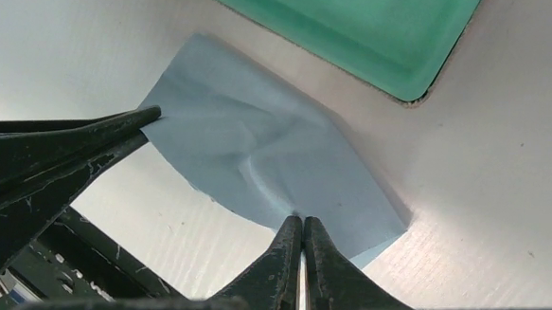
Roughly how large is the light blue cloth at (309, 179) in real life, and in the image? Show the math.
Actual size ~ 14.4 cm
Edges: (157, 81), (397, 236)
Size in pixels = sqrt((397 - 157)**2 + (236 - 81)**2) = 286 px
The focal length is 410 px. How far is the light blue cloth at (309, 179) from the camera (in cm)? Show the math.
Distance from the camera = focal length * actual size / size in pixels = 410 * 14.4 / 286 = 20.6 cm
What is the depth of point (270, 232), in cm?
21.3
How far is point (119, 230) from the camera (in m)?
0.252
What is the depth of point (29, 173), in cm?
13.2
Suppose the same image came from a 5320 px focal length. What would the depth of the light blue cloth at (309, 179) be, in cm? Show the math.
Distance from the camera = focal length * actual size / size in pixels = 5320 * 14.4 / 286 = 267.9 cm
